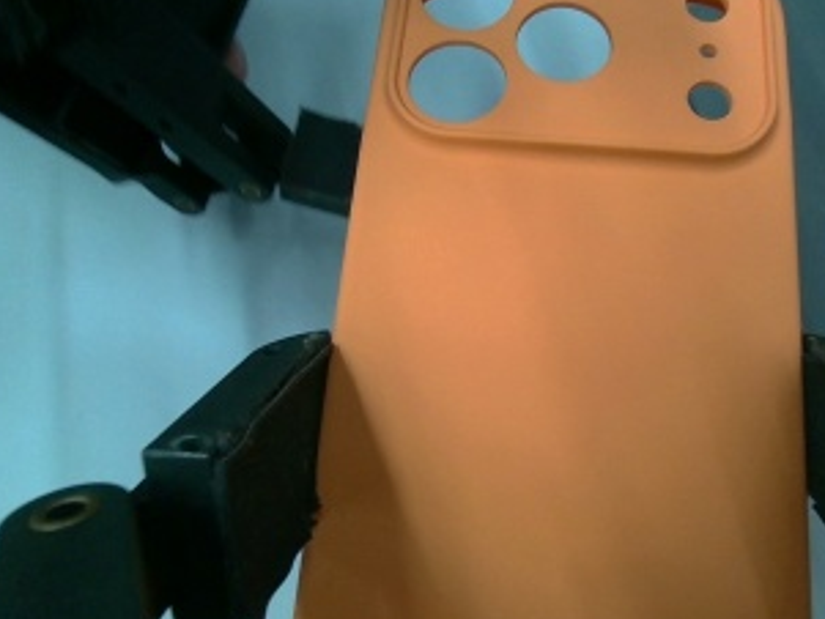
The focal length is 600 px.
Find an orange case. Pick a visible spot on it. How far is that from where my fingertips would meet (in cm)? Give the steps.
Where the fingertips would meet: at (547, 355), depth ≈ 11.2 cm
Orange case: at (563, 439), depth ≈ 8.0 cm
Forward = object depth − fingertip depth = 8.0 − 11.2 = -3.2 cm
Right of the fingertips ≈ 0.0 cm
Down from the fingertips ≈ 1.0 cm
Straight-line distance = √(forward² + right² + down²) = √((-3.2)² + 0.0² + 1.0²) = 3.4 cm
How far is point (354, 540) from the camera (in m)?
0.079
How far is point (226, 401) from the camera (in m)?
0.067
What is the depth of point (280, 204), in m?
0.175
